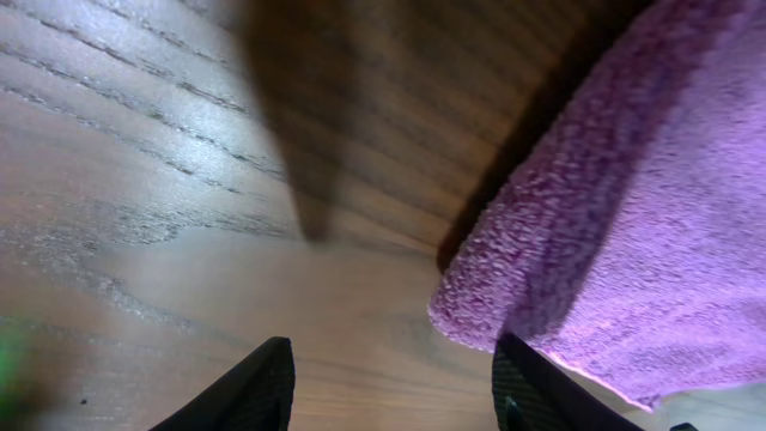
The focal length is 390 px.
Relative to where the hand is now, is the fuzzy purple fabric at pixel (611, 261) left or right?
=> Right.
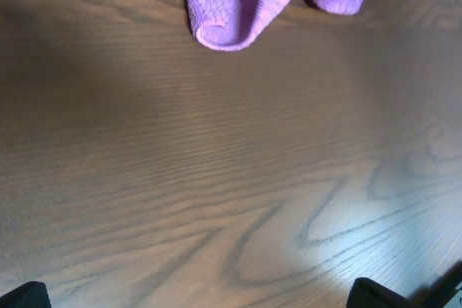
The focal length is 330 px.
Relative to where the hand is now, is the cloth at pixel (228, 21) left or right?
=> Right.
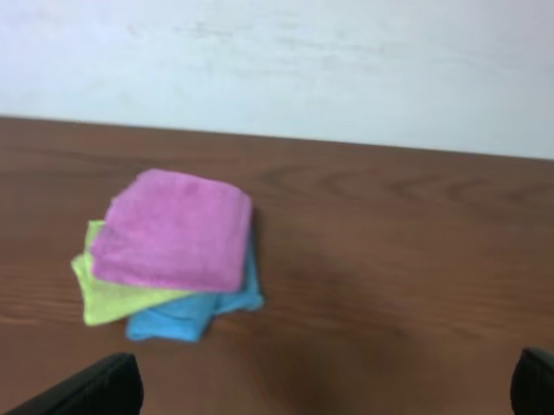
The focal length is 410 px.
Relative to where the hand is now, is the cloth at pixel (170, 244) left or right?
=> Left.
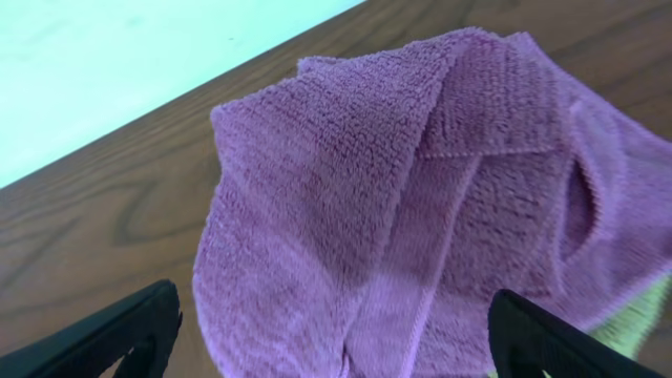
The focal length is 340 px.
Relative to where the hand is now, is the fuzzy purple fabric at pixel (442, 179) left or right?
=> Right.
